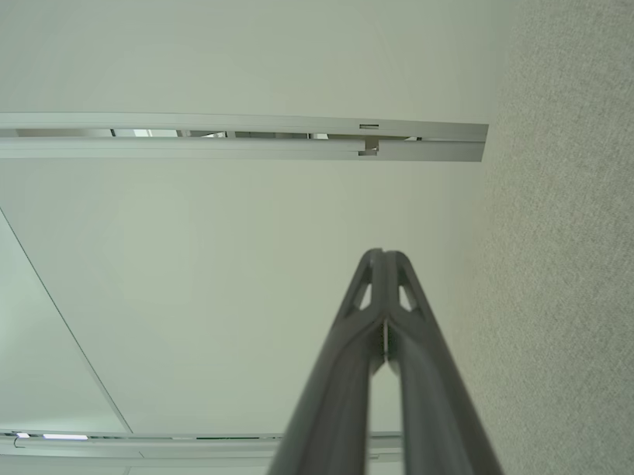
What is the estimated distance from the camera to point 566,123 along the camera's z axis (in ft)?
0.727

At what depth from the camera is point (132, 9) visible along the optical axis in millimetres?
453

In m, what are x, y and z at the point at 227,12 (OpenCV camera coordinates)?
(-0.100, -0.256, 0.440)

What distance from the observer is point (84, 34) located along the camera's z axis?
472 mm

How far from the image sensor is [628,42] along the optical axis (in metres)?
0.164

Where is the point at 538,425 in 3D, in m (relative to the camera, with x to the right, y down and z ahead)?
(0.161, 0.139, 0.262)

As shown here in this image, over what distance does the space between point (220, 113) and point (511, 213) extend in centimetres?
37.0

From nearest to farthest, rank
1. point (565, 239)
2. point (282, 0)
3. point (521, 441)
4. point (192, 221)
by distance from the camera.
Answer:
point (565, 239)
point (521, 441)
point (282, 0)
point (192, 221)

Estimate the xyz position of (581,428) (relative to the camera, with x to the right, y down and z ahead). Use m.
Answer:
(0.155, 0.114, 0.206)

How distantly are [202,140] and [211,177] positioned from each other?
0.049m

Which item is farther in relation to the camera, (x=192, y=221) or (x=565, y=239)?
(x=192, y=221)

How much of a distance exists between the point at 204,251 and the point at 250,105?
0.759ft

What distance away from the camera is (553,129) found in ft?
0.782

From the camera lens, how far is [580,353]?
20.6cm

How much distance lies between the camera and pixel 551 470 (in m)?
0.244

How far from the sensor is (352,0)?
1.419 feet

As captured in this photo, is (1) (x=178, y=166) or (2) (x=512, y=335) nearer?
(2) (x=512, y=335)

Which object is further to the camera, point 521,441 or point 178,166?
point 178,166

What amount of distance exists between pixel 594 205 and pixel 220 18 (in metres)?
0.430

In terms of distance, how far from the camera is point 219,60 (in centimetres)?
46.7

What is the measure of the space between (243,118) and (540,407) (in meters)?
0.444

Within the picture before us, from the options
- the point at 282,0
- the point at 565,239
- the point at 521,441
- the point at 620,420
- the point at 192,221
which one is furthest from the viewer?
the point at 192,221

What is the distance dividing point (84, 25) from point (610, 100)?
540mm
